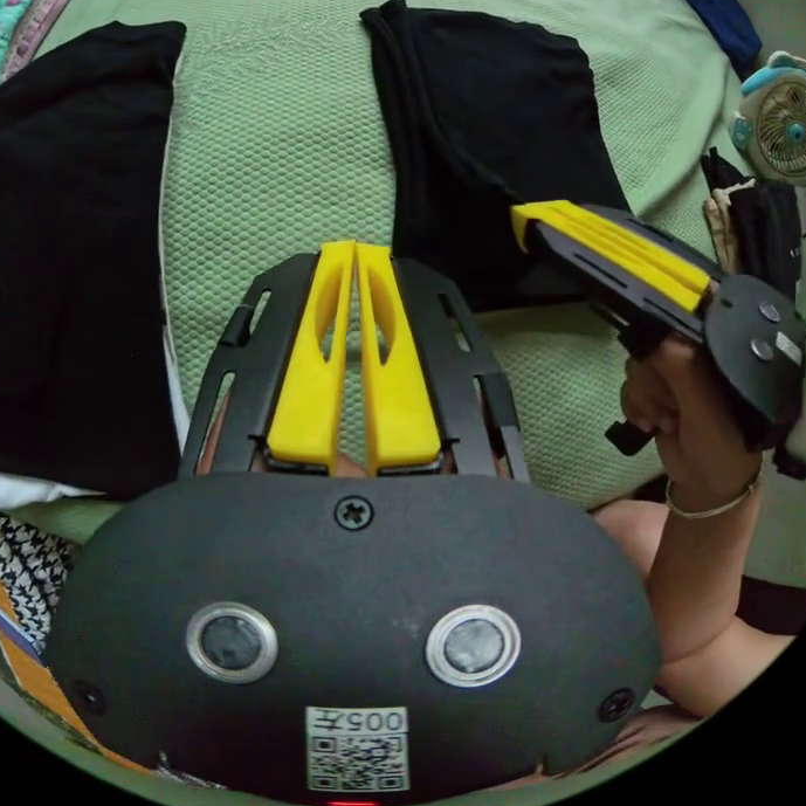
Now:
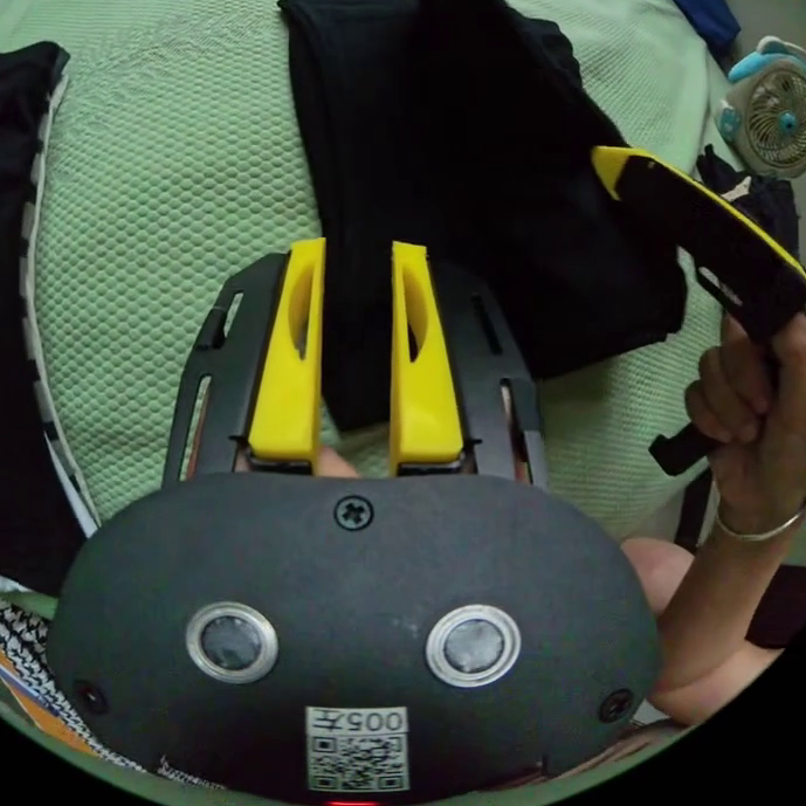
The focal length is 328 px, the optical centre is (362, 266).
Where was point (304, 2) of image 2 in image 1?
[383, 16]
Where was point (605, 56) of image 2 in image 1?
[620, 67]
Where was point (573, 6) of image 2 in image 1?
[596, 23]
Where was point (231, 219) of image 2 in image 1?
[333, 165]
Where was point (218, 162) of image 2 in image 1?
[323, 125]
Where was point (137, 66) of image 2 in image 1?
[250, 52]
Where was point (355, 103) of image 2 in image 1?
[422, 94]
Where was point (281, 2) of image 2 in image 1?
[362, 14]
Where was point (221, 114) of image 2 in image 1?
[324, 93]
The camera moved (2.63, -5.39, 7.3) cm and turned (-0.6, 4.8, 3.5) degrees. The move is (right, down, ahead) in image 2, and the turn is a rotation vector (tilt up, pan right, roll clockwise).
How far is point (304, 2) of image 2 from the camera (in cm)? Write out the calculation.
In image 1: (383, 16)
Lens distortion: too large to triangulate
Estimated depth ~ 20.9 cm
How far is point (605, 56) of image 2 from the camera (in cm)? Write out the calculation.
In image 1: (620, 67)
Lens distortion: too large to triangulate
Estimated depth ~ 29.8 cm
